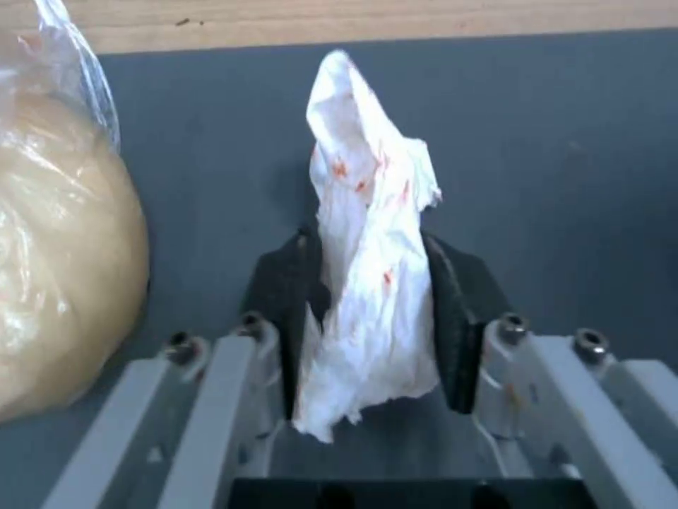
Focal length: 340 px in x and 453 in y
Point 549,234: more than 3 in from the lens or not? Yes.
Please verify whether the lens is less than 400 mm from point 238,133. Yes.
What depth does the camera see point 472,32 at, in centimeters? 19.7
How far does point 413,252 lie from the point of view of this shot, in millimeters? 105
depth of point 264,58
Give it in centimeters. 18.0
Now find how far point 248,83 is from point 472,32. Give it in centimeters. 12.9
